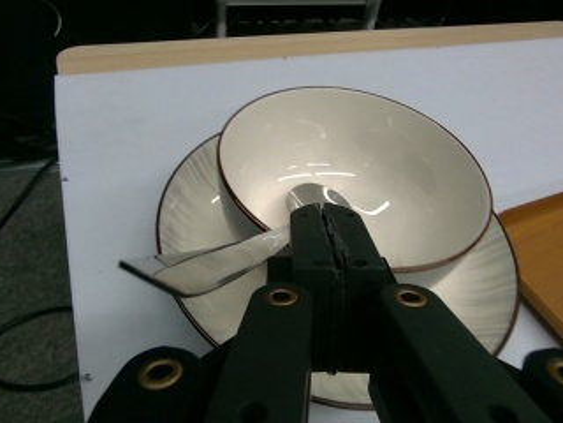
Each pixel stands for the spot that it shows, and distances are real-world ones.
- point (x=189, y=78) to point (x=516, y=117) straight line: 30.9 cm
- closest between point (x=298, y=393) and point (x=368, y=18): Point (x=298, y=393)
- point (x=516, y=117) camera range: 36.3 cm
